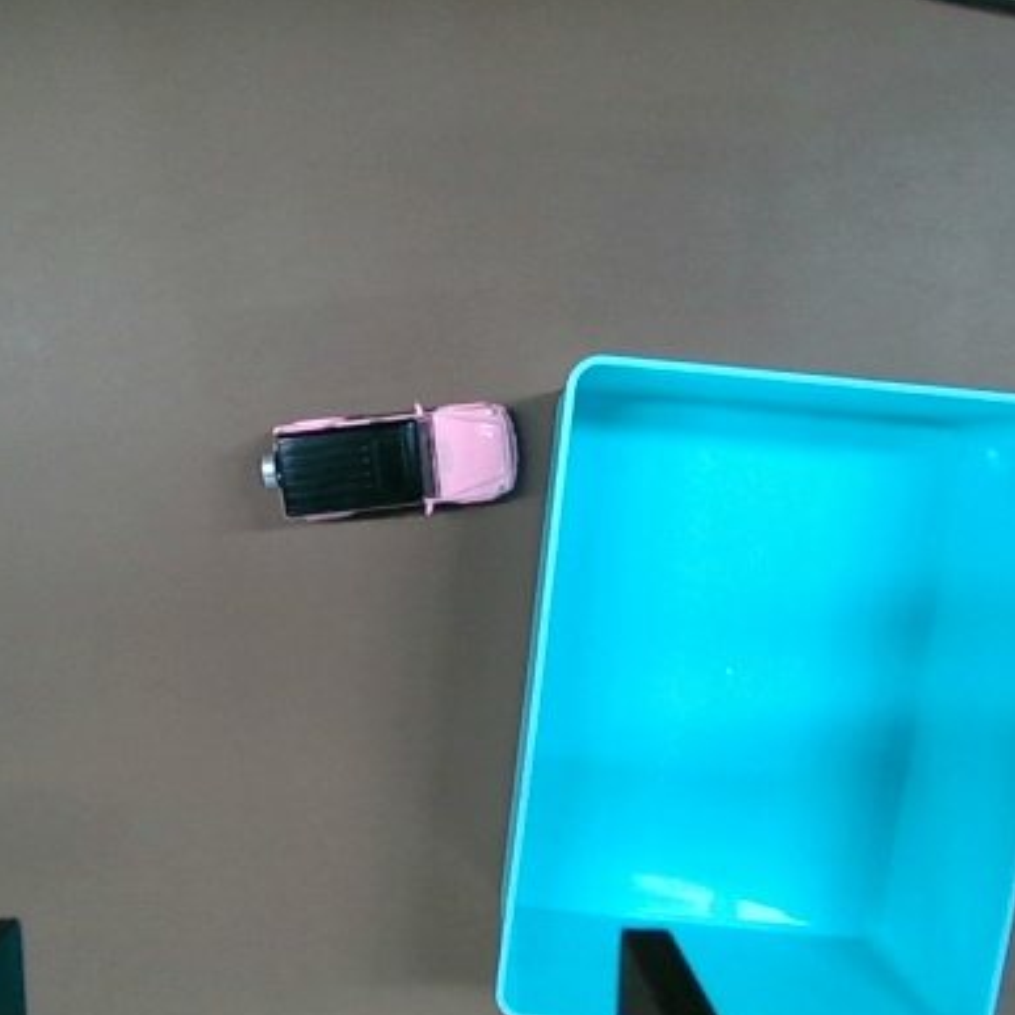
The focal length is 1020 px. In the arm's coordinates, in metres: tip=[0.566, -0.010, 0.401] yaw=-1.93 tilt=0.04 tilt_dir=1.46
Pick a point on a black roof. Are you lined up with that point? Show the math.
Black roof: pixel (334, 468)
Where the gripper would land: (401, 591)
Offset right in the image ≈ -0.032 m
Offset up in the image ≈ 0.069 m
Image right, in the arm's axes = (cos(yaw), sin(yaw)) = (cos(-1.93), sin(-1.93)) = (-0.352, -0.936)
Image up, in the arm's axes = (-sin(yaw), cos(yaw)) = (0.936, -0.352)
Move = offset right * image right + offset up * image up = -0.032 * (-0.352, -0.936) + 0.069 * (0.936, -0.352) = (0.076, 0.006) m
Target = tip + move = (0.566, -0.010) + (0.076, 0.006) = (0.642, -0.004) m
Length of the move = sqrt(0.076^2 + 0.006^2) = 0.076 m
Lined up (within 0.02 m)? 0.076 >= 0.02, so no
